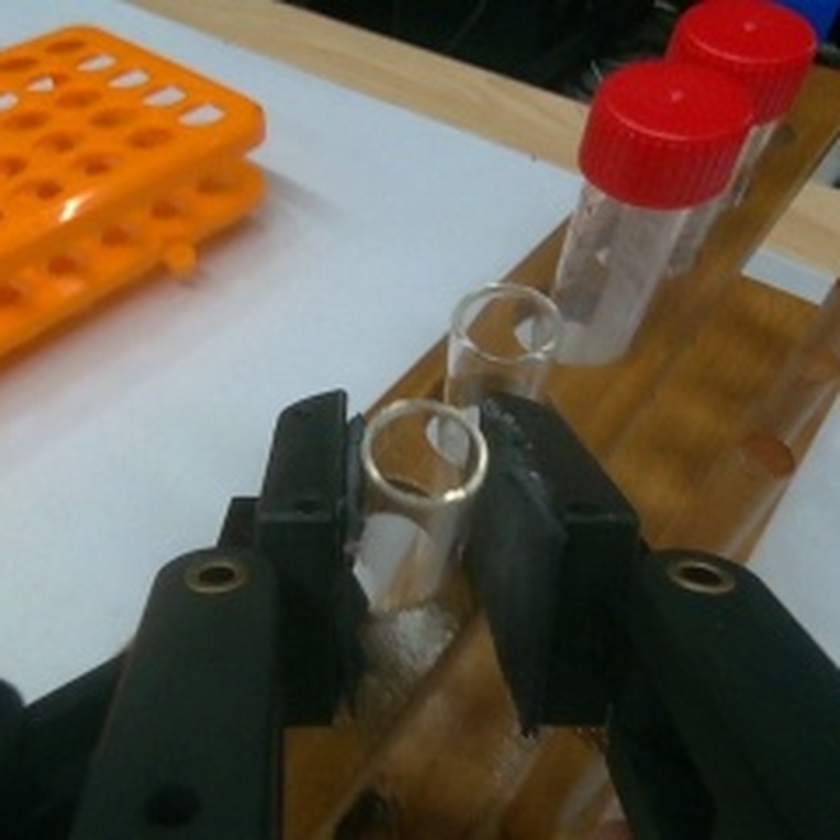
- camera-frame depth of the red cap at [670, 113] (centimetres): 9.9
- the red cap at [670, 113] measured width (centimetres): 2.0
